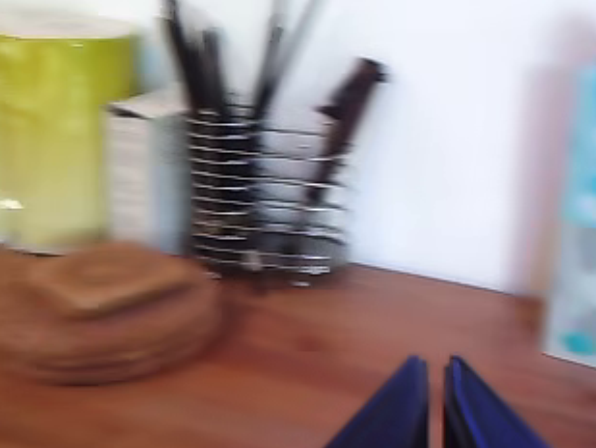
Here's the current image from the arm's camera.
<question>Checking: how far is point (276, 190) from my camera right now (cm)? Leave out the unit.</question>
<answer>84.5</answer>
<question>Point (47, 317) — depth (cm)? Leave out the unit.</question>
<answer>69.8</answer>
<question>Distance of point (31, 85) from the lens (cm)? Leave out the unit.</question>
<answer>83.0</answer>
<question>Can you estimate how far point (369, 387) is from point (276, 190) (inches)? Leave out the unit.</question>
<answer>9.9</answer>
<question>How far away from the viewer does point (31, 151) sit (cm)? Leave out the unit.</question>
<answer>86.0</answer>
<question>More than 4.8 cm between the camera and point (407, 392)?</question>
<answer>yes</answer>
